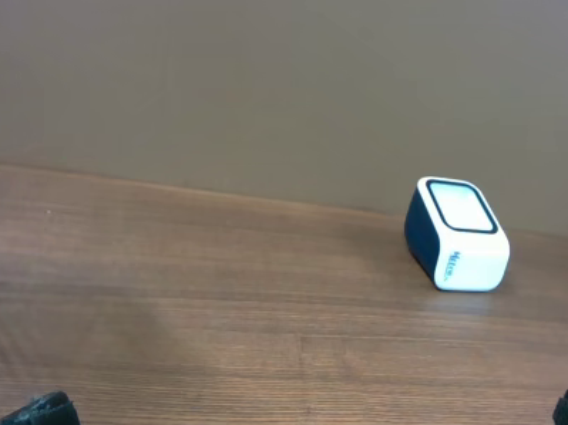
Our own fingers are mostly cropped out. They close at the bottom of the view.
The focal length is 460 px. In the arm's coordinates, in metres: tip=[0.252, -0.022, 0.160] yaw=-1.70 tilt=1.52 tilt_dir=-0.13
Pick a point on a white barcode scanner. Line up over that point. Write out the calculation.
White barcode scanner: at (454, 232)
Spot straight below the gripper: below the picture
Gap right in the picture ≈ 0.170 m
Gap up in the picture ≈ 0.378 m
Picture right, in the arm's axes = (cos(yaw), sin(yaw)) = (cos(-1.70), sin(-1.70)) = (-0.129, -0.992)
Picture up, in the arm's axes = (-sin(yaw), cos(yaw)) = (0.992, -0.129)
Move = gap right × picture right + gap up × picture up = 0.170 × (-0.129, -0.992) + 0.378 × (0.992, -0.129) = (0.353, -0.217) m
Target = tip + move = (0.252, -0.022) + (0.353, -0.217) = (0.605, -0.239) m
Distance to move = √(0.353² + (-0.217)²) = 0.414 m
Already lined up (within 0.02 m)? 0.414 ≥ 0.02, so no
